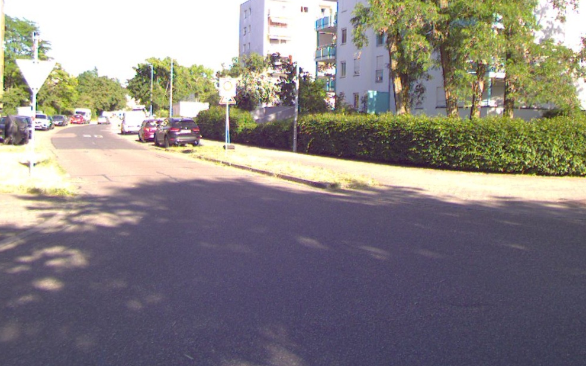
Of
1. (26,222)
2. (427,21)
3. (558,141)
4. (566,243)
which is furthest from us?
(427,21)

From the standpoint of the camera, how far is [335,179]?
48.7ft

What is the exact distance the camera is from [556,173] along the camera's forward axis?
17023 millimetres

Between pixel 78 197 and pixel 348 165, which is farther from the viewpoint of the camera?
pixel 348 165

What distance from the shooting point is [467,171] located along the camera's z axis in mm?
17153

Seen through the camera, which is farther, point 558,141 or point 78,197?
point 558,141

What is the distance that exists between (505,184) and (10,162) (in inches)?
518

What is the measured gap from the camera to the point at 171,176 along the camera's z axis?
14893 millimetres

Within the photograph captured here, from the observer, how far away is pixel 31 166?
608 inches

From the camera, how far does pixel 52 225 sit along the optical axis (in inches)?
329

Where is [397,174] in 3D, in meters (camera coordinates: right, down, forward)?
(2.86, -0.24, 16.38)

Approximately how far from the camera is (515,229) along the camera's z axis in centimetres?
879

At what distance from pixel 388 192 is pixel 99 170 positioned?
812cm

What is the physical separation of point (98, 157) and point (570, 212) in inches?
606

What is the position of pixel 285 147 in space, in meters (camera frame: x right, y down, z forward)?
(-0.40, -1.60, 26.95)

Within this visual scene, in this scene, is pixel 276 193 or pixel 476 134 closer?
pixel 276 193

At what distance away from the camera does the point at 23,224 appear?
8271 millimetres

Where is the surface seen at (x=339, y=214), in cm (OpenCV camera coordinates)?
(75, 48, 975)

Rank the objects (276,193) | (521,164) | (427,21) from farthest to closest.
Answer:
(427,21), (521,164), (276,193)

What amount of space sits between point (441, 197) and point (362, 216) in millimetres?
3818

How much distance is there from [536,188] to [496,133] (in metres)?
3.48

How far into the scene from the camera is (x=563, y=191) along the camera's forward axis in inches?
531

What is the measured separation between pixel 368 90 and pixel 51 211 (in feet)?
121
